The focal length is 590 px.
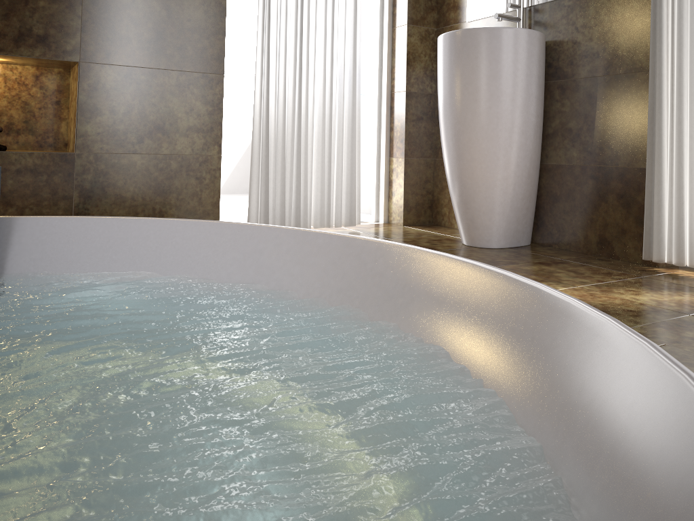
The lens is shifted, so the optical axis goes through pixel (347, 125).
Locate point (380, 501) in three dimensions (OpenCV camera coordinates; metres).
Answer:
(0.03, 0.34, 0.54)

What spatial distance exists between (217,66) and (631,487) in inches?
91.7

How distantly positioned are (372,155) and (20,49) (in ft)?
5.94

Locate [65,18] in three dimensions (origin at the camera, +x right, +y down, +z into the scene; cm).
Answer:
(-109, -42, 228)

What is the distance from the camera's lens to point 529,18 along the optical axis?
266cm

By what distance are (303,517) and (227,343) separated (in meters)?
0.45

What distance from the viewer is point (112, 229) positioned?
147cm

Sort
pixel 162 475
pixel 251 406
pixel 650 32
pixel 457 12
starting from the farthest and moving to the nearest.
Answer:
pixel 457 12 → pixel 650 32 → pixel 251 406 → pixel 162 475

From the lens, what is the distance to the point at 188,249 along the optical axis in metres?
1.43

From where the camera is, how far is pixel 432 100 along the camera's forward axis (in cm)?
320

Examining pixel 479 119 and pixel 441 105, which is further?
pixel 441 105

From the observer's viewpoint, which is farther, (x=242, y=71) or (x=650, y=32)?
(x=242, y=71)

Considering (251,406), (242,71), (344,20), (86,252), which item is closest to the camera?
(251,406)

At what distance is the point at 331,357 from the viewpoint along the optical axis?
0.89 m

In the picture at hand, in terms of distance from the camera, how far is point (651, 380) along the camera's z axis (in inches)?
21.3

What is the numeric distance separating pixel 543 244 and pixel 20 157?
2.14 metres

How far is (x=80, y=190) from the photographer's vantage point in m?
2.29

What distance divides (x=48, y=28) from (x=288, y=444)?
207 cm

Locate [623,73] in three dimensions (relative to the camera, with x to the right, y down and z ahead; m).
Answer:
(1.06, -0.20, 2.25)

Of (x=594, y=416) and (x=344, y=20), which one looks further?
(x=344, y=20)

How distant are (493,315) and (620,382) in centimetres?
31

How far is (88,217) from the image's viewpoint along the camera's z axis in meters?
1.49

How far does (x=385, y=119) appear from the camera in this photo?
321cm
